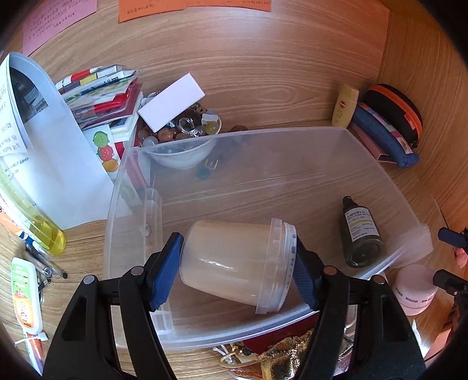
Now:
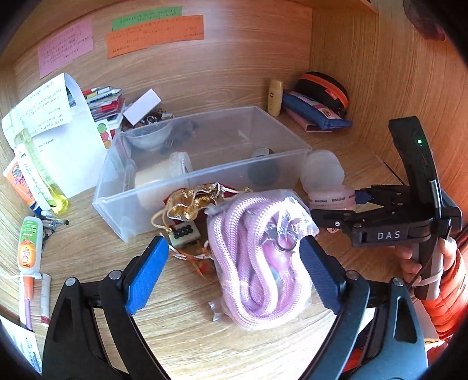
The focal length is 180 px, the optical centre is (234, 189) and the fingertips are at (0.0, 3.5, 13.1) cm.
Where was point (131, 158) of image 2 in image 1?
[152, 186]
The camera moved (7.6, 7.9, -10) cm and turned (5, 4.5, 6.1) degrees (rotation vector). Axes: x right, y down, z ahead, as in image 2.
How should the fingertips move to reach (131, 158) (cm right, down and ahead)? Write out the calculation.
In image 1: (152, 186)
Lens distortion: too large to triangulate
Depth by eye ≈ 29.3 cm
Right of the camera ≈ -19.0 cm
Down from the camera ≈ -5.7 cm
Offset = (right, down, depth) − fingertips = (-19.0, -5.7, 29.3) − (0.0, 3.5, 13.1) = (-19.0, -9.2, 16.2) cm
If I closed now, would that point be between the fingertips? no
